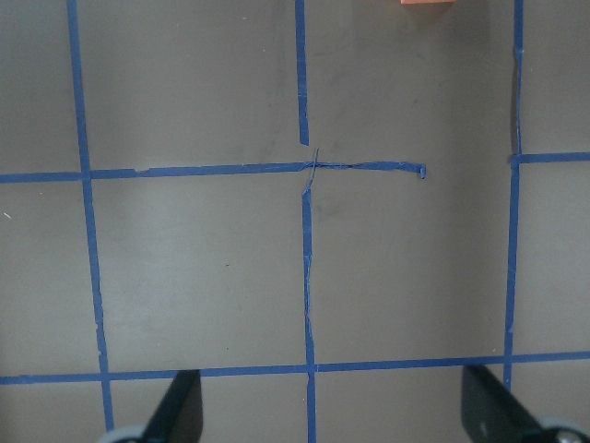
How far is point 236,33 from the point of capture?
1.512 feet

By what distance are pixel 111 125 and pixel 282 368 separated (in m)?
0.342

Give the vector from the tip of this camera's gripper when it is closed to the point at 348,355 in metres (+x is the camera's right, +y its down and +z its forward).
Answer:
(0.050, 0.101, 0.353)

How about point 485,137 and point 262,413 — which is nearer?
point 485,137

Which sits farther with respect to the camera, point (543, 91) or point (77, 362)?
point (77, 362)

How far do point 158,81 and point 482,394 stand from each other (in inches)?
17.55

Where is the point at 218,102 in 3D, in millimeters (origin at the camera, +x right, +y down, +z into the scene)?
(-86, -132, 470)

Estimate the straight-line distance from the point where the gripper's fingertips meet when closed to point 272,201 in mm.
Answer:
338

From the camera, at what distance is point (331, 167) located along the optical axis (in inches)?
18.98

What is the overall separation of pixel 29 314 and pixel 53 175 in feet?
0.544

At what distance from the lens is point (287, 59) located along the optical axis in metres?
0.466

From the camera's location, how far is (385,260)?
49.8 cm

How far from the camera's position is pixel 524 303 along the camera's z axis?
1.668 ft

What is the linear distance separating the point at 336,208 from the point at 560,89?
283mm

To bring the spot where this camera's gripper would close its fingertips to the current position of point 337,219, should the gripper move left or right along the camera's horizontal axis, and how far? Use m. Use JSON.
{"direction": "right", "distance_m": 0.036}

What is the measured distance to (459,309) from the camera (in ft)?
1.667

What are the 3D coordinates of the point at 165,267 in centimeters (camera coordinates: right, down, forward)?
(-15.1, 5.1, 49.4)

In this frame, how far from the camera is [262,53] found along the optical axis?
464 millimetres

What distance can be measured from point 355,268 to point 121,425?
1.126ft

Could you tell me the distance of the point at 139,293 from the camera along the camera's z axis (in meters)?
0.498

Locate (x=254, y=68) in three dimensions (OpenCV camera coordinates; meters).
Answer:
(-0.045, -0.168, 0.466)

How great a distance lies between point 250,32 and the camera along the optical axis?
46.1 cm

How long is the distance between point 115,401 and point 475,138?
0.523 meters

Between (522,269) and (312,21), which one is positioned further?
(522,269)

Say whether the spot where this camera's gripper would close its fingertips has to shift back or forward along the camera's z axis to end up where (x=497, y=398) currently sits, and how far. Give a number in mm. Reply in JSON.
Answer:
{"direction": "back", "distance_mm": 39}
